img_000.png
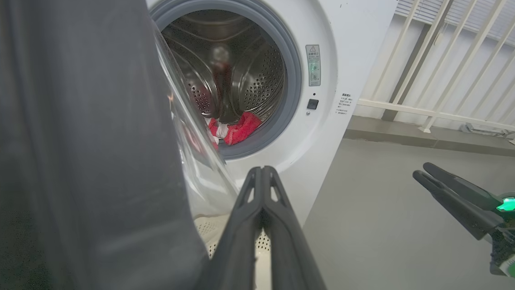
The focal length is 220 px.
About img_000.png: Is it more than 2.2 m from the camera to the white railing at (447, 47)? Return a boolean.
false
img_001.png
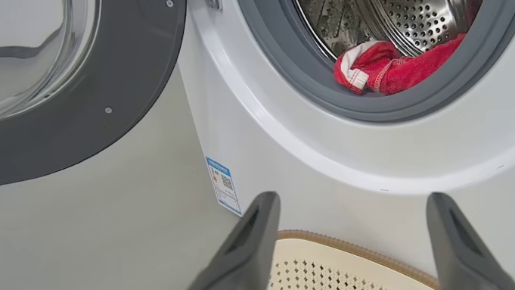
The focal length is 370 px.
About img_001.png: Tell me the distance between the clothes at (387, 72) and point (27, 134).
approx 0.41 m
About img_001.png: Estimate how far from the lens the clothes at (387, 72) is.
The camera is 0.39 m from the clothes at (387, 72).
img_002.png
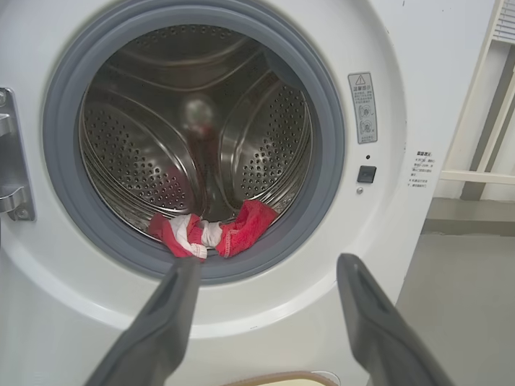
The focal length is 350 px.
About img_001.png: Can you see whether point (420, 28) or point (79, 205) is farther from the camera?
My answer is point (79, 205).
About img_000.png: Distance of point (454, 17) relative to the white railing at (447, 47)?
0.17 m or so.
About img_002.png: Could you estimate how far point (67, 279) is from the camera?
Looks like 0.44 m.
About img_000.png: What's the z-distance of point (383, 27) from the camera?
0.36 m or so.
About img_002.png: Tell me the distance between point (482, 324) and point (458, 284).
I'd say 0.21 m.
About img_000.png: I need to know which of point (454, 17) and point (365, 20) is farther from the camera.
Point (454, 17), I'd say.
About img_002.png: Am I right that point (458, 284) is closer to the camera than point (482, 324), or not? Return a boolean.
false
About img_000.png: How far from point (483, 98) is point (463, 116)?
Straight line: 0.16 m.
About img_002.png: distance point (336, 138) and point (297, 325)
I get 0.26 m.
